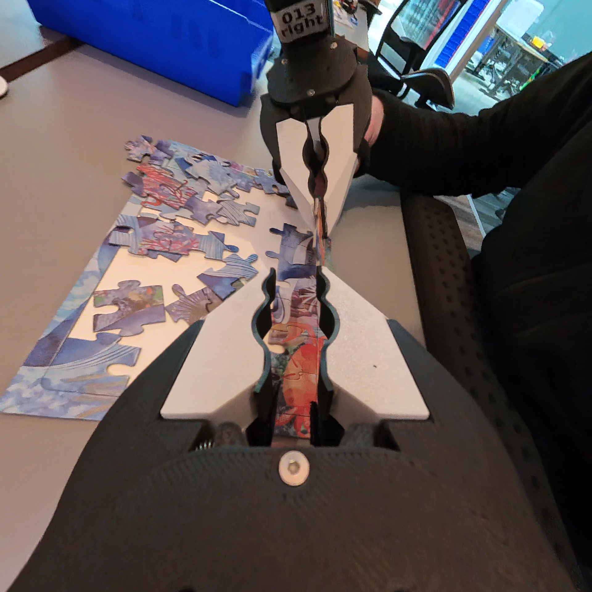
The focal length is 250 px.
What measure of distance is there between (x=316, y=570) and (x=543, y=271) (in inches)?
12.46

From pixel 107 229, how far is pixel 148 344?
0.115m

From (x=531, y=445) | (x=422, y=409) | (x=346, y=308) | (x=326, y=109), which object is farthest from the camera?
(x=531, y=445)

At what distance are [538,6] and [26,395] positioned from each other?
215.09 inches

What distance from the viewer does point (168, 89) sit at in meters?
0.350

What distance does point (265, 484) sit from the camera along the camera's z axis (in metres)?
0.047

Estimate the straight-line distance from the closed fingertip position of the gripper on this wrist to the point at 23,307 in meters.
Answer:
0.191

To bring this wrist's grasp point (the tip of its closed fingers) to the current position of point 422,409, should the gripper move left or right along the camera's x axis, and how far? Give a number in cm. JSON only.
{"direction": "right", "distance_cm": 3.2}

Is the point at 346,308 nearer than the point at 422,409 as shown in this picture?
No

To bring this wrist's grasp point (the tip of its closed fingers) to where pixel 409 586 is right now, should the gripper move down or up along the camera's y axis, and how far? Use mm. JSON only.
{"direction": "down", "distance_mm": 58}

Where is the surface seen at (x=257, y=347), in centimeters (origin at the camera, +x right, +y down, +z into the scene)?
(-1.3, 1.7, 8.2)

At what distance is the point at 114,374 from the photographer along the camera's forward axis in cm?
17.1

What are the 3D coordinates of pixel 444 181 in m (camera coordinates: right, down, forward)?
(0.220, -0.170, 0.369)

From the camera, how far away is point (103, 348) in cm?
17.6

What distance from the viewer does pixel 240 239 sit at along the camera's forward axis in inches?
10.41

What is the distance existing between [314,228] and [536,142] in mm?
336

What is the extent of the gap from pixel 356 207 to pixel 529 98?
237 millimetres

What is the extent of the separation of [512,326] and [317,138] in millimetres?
263

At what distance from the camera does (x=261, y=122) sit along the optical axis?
0.682 feet

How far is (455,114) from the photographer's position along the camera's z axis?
1.122 feet

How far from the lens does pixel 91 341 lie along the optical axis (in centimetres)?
17.5

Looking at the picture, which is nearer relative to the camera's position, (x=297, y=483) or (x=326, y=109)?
(x=297, y=483)

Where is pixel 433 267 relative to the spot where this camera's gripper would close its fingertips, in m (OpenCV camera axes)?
(0.177, -0.021, 0.168)

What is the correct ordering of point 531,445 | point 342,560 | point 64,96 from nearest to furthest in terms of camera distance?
point 342,560 → point 531,445 → point 64,96

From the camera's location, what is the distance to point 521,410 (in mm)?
248

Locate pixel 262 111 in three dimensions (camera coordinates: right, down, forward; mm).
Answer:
(-28, -153, 206)

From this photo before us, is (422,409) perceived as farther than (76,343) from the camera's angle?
No
